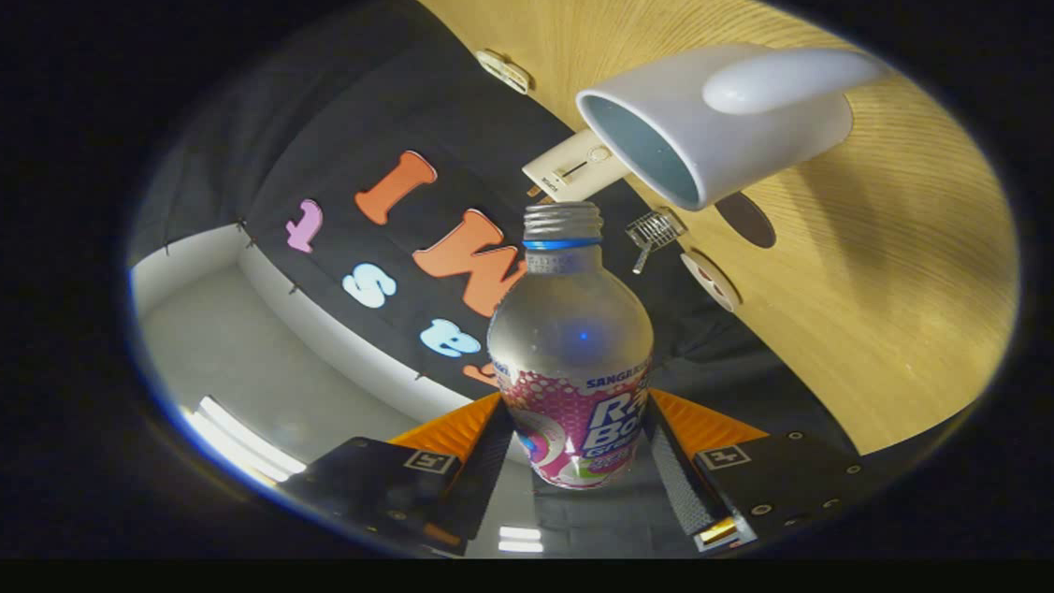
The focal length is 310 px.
[request] In this photo, would you say the silver bottle is down or up from the white cup?
[reply] down
[request] Does the width of the silver bottle fall short of 80 millimetres? (yes/no)
[reply] yes
[request] Right or left: which way would the white cup need to move to be horizontally centred in the frame?
[reply] left
